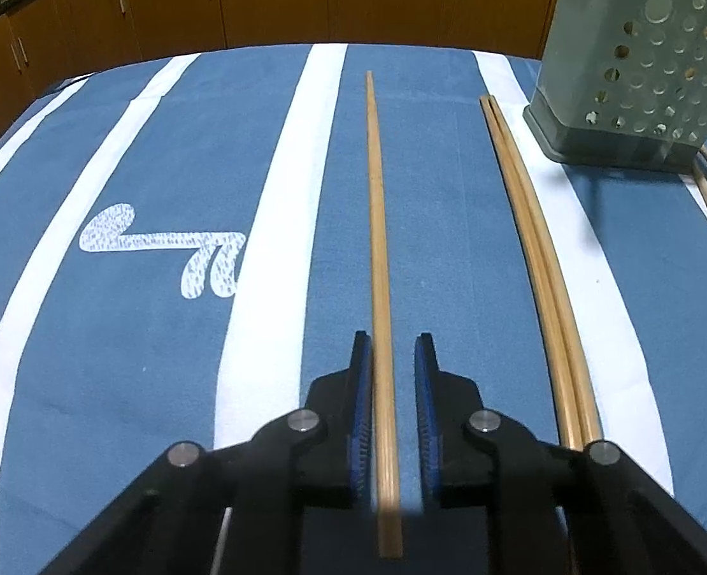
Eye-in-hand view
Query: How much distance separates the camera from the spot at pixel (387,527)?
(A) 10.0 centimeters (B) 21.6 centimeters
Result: A
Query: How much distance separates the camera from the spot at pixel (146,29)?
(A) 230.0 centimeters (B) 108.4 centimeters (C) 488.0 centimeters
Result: B
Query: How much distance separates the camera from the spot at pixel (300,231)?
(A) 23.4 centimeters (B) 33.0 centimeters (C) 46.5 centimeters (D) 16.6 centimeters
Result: D
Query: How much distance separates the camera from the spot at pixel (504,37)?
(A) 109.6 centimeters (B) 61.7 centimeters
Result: A
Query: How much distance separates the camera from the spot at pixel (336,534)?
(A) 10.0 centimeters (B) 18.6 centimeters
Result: A
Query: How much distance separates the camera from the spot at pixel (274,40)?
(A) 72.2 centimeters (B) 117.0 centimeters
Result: B
